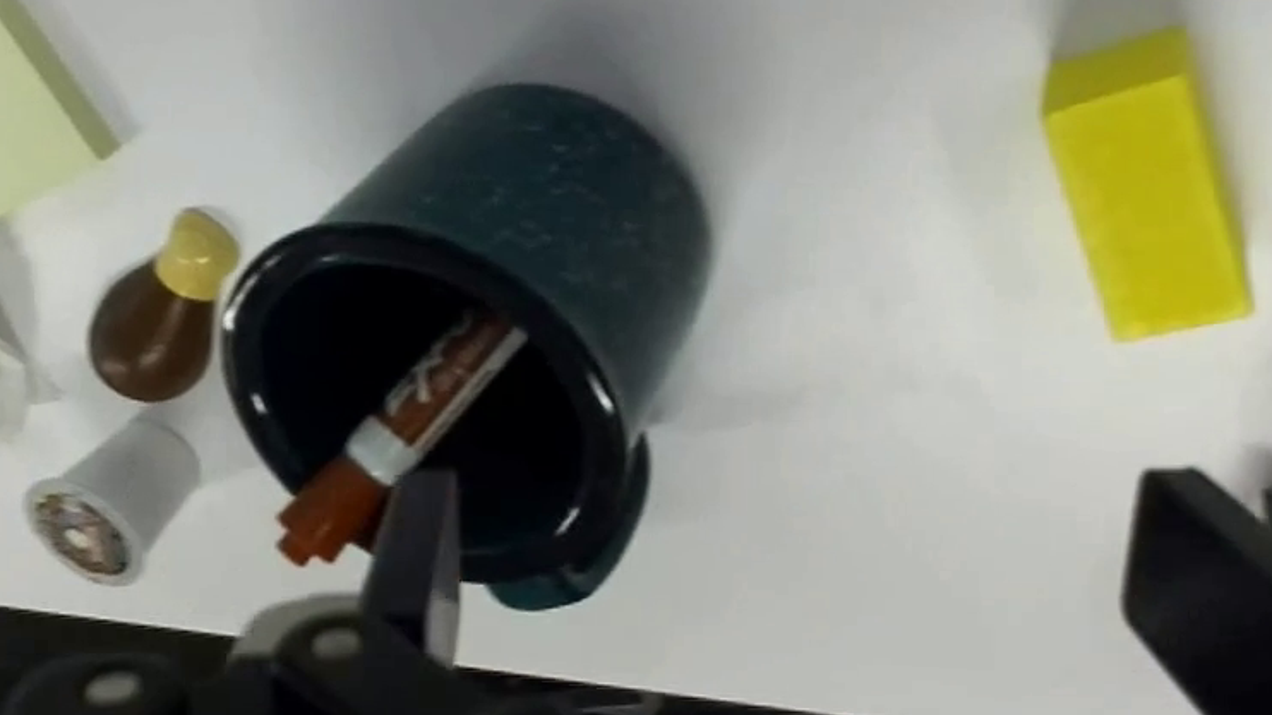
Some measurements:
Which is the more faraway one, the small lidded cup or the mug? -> The small lidded cup
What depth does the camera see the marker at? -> 30.5 cm
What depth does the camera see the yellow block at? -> 26.6 cm
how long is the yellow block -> 6.4 cm
